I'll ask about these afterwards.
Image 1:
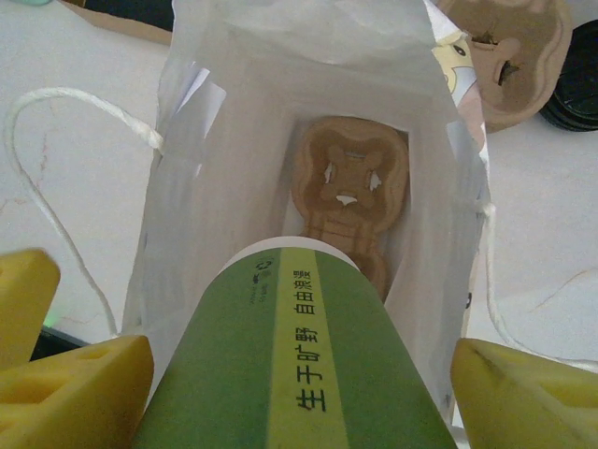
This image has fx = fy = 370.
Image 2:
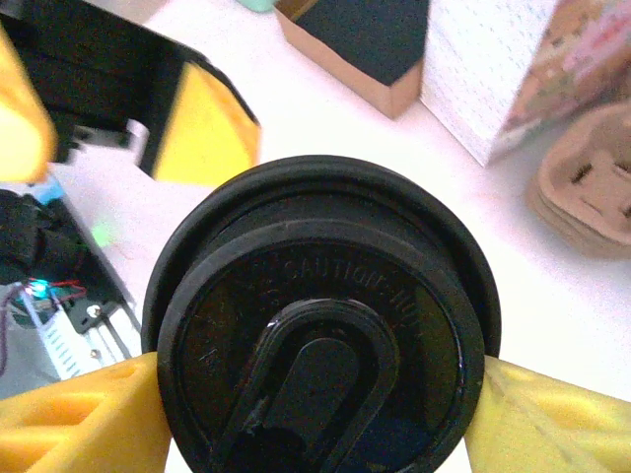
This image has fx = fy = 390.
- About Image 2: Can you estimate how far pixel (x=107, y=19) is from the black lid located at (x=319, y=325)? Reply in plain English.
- ~15.7 cm
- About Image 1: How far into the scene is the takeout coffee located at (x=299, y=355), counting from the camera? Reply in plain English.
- 7.1 cm from the camera.
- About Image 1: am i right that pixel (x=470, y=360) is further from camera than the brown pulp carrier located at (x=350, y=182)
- No.
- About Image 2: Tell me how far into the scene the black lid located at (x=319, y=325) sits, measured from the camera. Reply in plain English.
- Maybe 7.8 cm.
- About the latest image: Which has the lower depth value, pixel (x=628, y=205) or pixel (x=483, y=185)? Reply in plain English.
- That's pixel (x=628, y=205).
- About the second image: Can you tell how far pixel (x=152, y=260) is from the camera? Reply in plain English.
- Its depth is about 48.3 cm.
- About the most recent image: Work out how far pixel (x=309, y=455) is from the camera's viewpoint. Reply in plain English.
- 8.4 cm from the camera.
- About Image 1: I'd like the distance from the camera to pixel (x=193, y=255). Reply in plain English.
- Estimated at 19.8 cm.
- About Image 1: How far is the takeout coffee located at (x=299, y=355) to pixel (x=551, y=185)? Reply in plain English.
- Approximately 38.5 cm.
